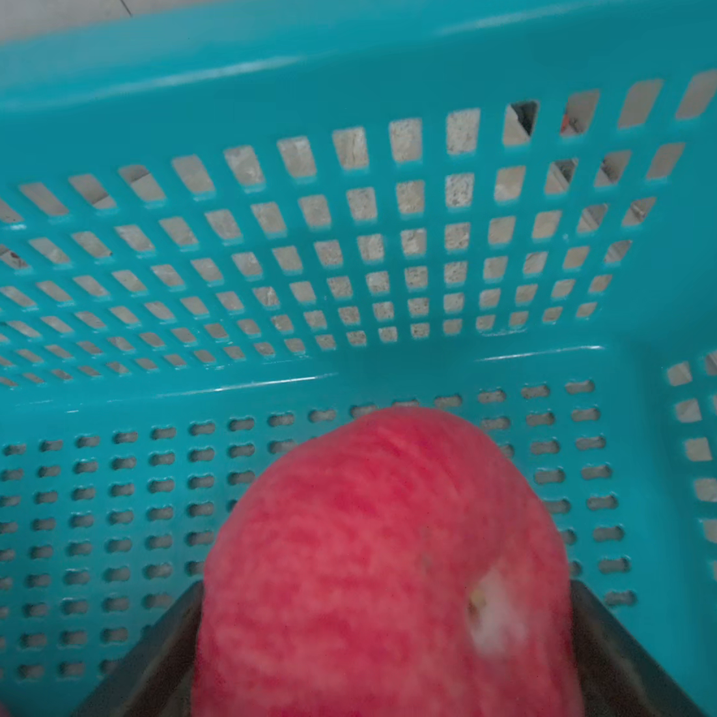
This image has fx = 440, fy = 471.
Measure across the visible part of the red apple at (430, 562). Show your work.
Actual size ≈ 6.8 cm
Opposite edges: (206, 562), (567, 562)
Size in the image = 567 − 206 = 361 px
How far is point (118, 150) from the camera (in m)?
0.081
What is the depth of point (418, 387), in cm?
16.0
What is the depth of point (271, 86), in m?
0.073
